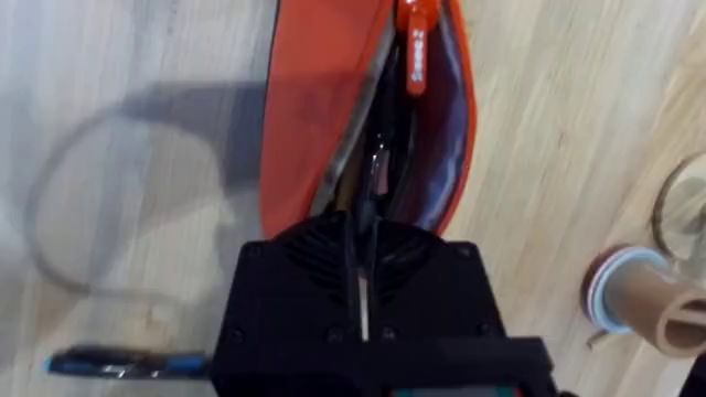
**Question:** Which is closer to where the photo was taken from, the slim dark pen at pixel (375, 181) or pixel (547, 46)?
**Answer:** the slim dark pen at pixel (375, 181)

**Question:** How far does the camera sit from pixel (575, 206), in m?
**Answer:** around 0.335 m

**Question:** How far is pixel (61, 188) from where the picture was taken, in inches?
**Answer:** around 9.4 in

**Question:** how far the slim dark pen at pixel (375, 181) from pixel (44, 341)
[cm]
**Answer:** around 24.0 cm

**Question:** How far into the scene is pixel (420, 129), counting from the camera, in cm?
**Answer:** around 19.9 cm

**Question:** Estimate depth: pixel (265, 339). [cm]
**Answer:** around 11.3 cm

